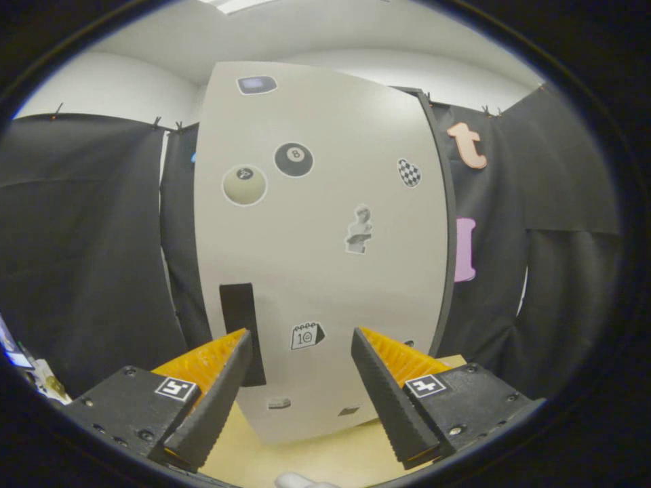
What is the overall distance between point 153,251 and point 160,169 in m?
0.51

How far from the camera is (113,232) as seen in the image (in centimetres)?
65.2

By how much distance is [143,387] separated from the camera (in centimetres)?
4.8

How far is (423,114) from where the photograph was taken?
1.041 ft

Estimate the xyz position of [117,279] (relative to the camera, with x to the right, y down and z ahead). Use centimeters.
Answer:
(-90.6, 17.2, 64.5)

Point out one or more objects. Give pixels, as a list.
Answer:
- cabinet door [322,257]
- calendar sticker [307,335]
- black ball sticker [293,160]

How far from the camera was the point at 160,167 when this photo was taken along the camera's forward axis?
87.8cm

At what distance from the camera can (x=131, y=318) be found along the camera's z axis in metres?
0.66

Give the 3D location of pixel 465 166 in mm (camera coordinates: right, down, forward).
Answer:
(659, -410, 816)

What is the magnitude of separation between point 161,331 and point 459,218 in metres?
1.50

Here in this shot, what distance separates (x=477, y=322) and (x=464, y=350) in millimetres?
196

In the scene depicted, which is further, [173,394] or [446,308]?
[446,308]

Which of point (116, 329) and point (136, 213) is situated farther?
point (136, 213)

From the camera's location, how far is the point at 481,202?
2.679 ft

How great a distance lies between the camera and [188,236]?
883 millimetres

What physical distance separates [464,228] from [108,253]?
1.57 m

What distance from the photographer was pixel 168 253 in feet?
2.91
